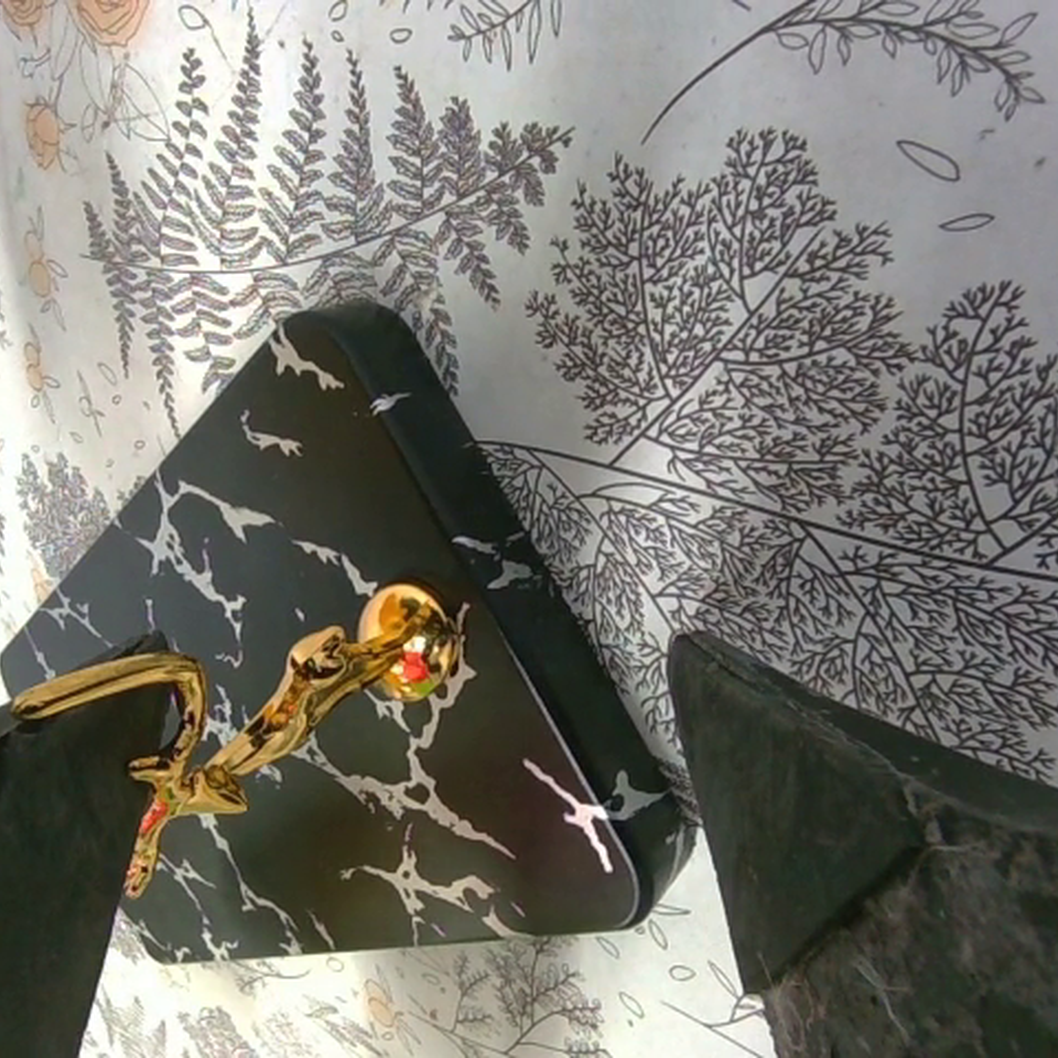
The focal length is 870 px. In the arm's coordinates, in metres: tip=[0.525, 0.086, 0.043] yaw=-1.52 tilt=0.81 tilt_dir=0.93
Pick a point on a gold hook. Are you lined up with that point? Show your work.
Gold hook: pixel (404, 651)
Going straight down, the gripper lands at: (488, 608)
Gap right in the image ≈ -0.015 m
Gap up in the image ≈ -0.011 m
Image right, in the arm's axes = (cos(yaw), sin(yaw)) = (cos(-1.52), sin(-1.52)) = (0.051, -0.999)
Image up, in the arm's axes = (-sin(yaw), cos(yaw)) = (0.999, 0.051)
Move = gap right * image right + gap up * image up = -0.015 * (0.051, -0.999) + (-0.011) * (0.999, 0.051) = (-0.012, 0.014) m
Goal = tip + move = (0.525, 0.086) + (-0.012, 0.014) = (0.513, 0.100) m
Length of the move = sqrt((-0.012)^2 + 0.014^2) = 0.018 m
Lined up (within 0.02 m)? 0.018 < 0.02, so yes
